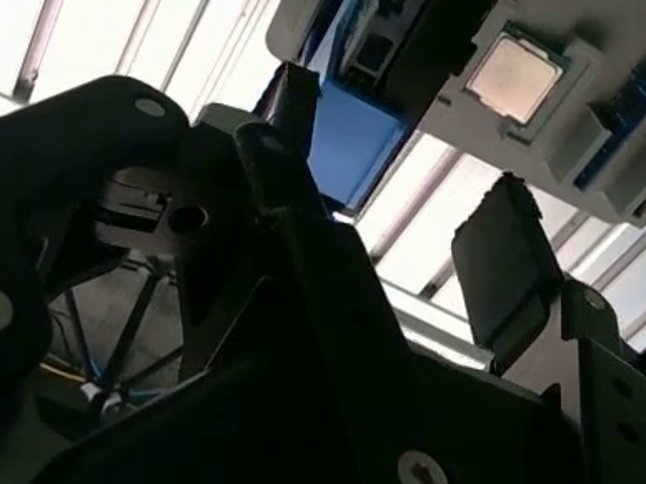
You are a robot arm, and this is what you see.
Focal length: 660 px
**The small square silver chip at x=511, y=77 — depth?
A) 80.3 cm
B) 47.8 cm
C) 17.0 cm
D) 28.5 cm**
D

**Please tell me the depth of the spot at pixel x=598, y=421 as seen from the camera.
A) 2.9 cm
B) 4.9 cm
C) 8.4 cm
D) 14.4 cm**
C

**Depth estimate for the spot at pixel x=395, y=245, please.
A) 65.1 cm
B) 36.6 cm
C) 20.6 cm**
B

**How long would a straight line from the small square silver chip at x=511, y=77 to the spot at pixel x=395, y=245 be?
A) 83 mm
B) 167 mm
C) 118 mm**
C

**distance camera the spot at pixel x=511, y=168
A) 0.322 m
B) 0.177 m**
A

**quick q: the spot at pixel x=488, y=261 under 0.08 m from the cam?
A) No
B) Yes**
A

